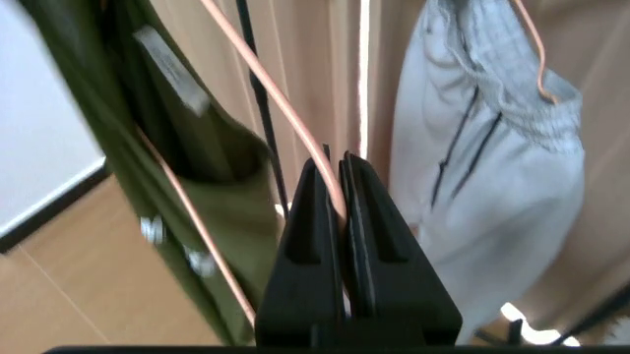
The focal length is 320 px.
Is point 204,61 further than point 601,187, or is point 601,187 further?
point 204,61

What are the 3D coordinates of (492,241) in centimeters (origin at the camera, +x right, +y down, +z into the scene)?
(22.2, 7.8, 39.3)

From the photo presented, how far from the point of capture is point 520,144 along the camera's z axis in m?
0.311

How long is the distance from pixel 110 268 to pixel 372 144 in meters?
1.214

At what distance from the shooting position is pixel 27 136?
51.70 inches

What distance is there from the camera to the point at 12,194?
1.350 meters

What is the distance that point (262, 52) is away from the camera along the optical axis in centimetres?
80.9

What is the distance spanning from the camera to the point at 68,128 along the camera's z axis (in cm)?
144.2

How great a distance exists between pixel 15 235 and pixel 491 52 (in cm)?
192.4

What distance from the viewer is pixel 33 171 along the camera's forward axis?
1391 millimetres

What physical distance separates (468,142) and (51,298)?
161.0cm

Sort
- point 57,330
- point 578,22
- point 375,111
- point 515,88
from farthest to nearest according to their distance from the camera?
point 57,330 > point 375,111 > point 578,22 > point 515,88

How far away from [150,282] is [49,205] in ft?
2.313

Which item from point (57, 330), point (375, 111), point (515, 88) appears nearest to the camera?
point (515, 88)

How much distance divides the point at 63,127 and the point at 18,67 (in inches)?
11.62

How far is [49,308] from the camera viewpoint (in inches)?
48.68

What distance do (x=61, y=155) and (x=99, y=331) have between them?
84.0cm

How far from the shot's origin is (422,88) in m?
0.540

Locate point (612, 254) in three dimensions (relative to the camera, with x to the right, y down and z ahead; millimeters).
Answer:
(619, 155, 651)

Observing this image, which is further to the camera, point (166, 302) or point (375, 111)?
point (166, 302)

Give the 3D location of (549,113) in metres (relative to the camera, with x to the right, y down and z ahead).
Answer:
(0.200, -0.056, 0.266)

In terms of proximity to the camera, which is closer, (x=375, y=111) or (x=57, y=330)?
(x=375, y=111)

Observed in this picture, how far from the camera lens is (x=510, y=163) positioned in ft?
1.073
